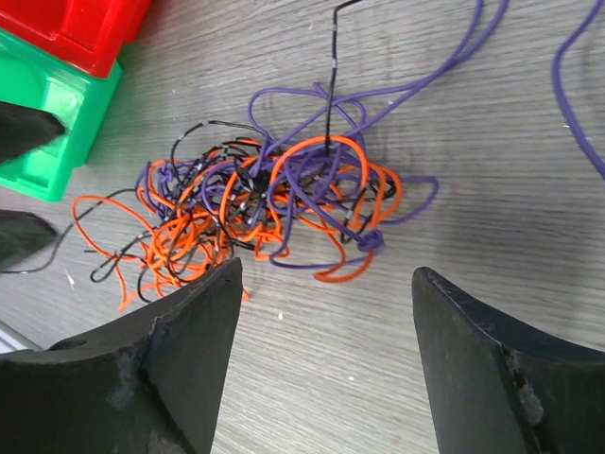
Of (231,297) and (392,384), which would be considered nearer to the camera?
(231,297)

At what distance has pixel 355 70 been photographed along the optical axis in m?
0.168

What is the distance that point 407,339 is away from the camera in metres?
0.172

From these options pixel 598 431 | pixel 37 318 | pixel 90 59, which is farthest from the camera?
pixel 37 318

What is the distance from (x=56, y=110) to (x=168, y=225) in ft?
0.414

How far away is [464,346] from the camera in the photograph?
9.1 centimetres

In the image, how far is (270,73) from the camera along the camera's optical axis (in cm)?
19.9

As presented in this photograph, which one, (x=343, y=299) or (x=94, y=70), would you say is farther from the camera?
(x=94, y=70)

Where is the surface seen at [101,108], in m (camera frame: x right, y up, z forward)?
(-0.134, 0.080, 0.284)

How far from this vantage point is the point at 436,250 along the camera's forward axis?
6.21 inches

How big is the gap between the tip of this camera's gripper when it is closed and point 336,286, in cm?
4.6

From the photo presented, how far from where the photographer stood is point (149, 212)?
286mm

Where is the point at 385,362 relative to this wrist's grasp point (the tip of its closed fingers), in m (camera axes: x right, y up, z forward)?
(0.029, -0.044, 0.033)

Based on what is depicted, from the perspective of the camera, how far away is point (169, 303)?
0.107 m

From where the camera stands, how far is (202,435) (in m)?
0.112

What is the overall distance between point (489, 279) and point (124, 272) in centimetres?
27.5

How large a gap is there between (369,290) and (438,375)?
7.0cm

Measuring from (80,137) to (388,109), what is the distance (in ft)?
0.723

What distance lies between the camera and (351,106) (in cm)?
17.3

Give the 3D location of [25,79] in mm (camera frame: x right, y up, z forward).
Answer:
(-229, 122, 355)

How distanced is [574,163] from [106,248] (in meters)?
0.328

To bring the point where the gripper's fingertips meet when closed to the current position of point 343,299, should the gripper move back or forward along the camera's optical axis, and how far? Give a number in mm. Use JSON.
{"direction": "forward", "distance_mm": 42}

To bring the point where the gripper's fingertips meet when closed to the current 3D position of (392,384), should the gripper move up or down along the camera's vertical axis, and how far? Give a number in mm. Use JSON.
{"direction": "down", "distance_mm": 53}

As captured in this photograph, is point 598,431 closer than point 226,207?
Yes

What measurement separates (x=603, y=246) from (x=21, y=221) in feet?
0.670

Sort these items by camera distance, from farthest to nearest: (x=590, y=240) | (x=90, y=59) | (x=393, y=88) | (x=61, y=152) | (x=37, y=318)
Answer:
(x=37, y=318) → (x=61, y=152) → (x=90, y=59) → (x=393, y=88) → (x=590, y=240)

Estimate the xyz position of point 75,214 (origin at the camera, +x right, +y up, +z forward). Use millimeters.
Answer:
(-195, 11, 366)
